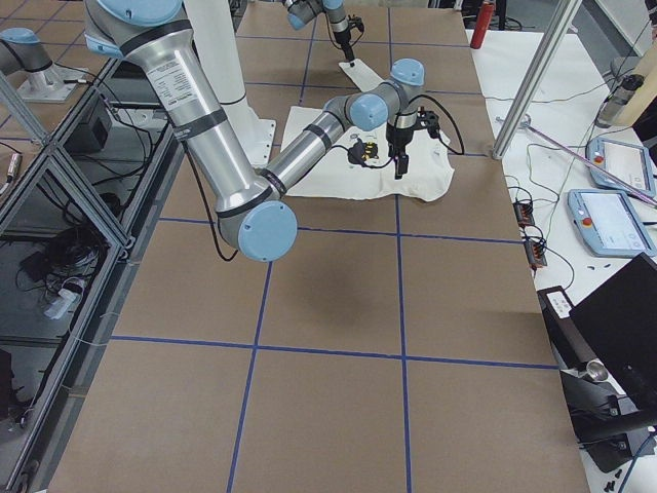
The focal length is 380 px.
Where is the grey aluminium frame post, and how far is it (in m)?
(531, 88), 1.184 m
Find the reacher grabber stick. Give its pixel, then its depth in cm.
(527, 123), 169.6 cm
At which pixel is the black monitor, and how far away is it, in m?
(614, 330), 0.882 m
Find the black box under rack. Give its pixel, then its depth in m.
(89, 136), 2.407 m
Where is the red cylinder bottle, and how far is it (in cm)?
(486, 15), 196.3 cm
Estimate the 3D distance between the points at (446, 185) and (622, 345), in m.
0.696
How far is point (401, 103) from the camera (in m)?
0.862
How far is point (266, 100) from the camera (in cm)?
164.2
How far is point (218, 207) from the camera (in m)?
0.695
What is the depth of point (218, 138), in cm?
63.8
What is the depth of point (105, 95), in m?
1.839
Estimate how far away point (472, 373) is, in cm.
98.0
